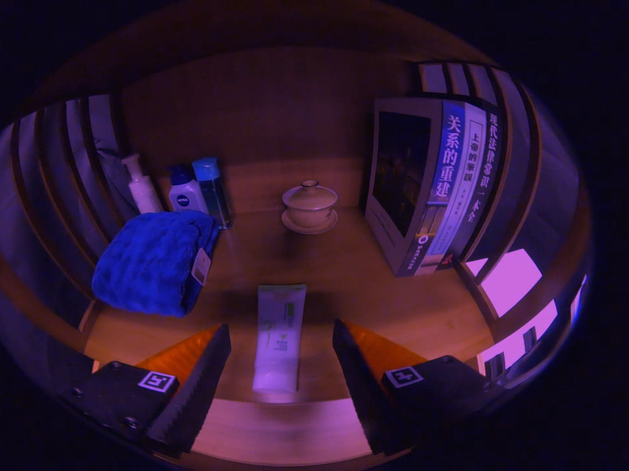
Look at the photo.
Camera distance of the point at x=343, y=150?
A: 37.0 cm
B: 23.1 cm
A
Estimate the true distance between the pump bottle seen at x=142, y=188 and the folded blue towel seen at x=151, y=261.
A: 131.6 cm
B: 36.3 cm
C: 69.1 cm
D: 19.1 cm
D
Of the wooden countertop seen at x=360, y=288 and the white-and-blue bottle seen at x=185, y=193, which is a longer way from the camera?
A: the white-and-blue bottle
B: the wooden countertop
A
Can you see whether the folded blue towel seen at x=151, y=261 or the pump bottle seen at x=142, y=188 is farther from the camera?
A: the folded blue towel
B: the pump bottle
B
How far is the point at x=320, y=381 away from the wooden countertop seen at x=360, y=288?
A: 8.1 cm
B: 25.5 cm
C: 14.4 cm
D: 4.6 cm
C
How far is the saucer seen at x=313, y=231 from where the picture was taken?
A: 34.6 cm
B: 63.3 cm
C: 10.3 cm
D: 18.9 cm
A
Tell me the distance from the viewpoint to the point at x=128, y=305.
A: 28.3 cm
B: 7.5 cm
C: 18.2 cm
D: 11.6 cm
C
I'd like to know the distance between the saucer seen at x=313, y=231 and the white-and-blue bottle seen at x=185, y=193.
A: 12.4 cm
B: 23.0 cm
B
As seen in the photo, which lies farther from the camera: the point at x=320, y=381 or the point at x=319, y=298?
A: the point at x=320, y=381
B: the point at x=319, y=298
B
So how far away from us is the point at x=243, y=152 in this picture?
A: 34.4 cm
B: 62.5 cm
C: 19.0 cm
A
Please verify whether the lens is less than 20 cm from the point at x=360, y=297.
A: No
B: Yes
A
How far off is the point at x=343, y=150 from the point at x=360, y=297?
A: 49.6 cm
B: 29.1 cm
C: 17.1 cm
B
